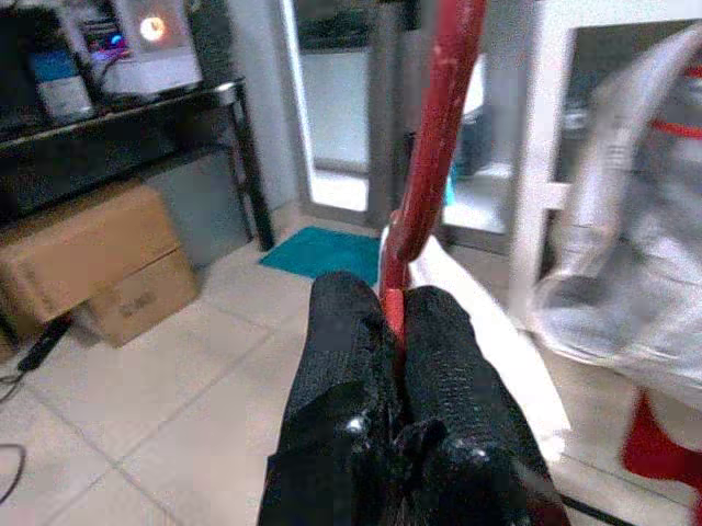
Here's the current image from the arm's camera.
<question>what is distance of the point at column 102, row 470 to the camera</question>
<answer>96.4 cm</answer>
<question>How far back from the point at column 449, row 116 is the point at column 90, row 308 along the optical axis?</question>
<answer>115.6 cm</answer>
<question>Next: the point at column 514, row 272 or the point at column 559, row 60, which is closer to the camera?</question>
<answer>the point at column 559, row 60</answer>
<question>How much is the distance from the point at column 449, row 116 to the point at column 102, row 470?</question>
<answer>116.7 cm</answer>
